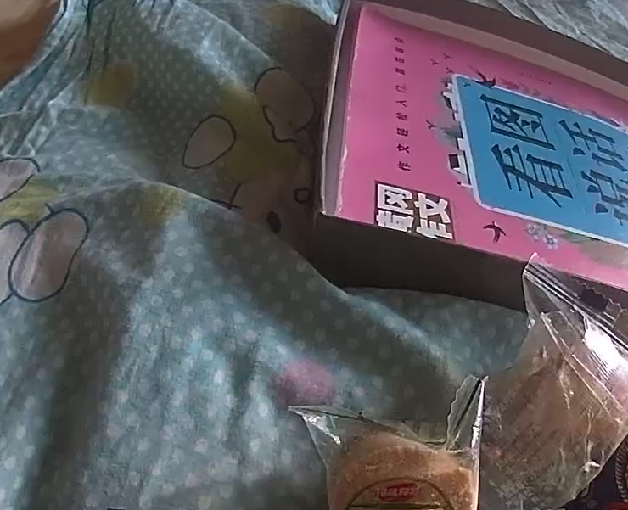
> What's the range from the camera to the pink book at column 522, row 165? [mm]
238 mm
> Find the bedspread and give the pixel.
column 148, row 334
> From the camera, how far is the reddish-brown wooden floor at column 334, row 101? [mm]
There isn't a reddish-brown wooden floor in this view.
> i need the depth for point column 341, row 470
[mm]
110 mm
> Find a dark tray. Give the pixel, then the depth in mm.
column 403, row 254, 153 mm
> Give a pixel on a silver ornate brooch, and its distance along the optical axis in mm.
This image doesn't seem to have a silver ornate brooch in it.
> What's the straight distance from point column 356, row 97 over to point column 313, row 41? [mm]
58 mm
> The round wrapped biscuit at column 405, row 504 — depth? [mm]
105 mm
